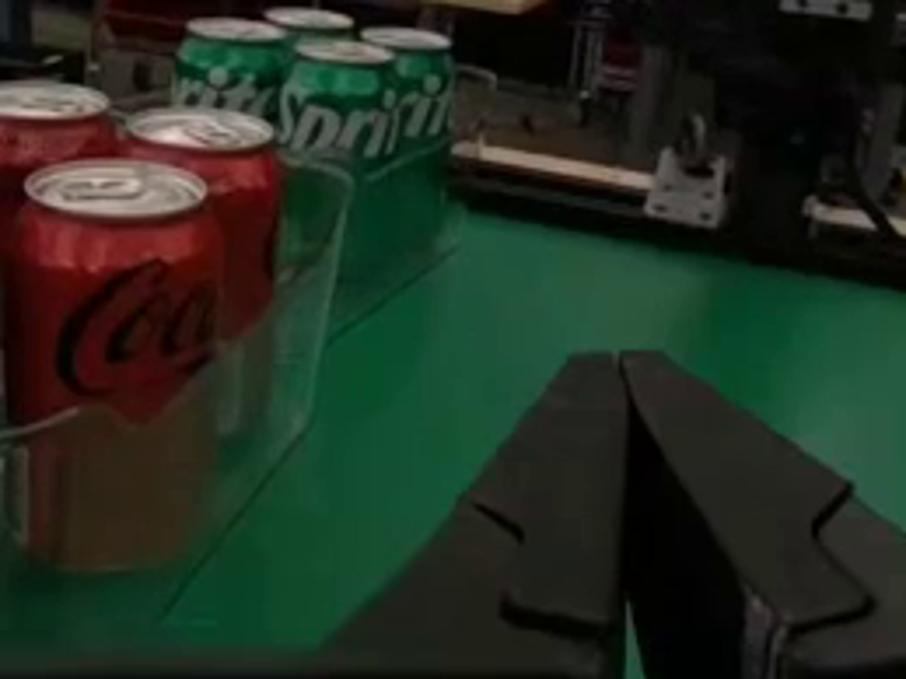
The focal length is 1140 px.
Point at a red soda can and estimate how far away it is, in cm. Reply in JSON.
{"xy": [120, 236], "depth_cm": 33.2}
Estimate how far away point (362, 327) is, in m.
0.587
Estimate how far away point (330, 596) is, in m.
0.380
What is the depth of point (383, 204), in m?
0.608
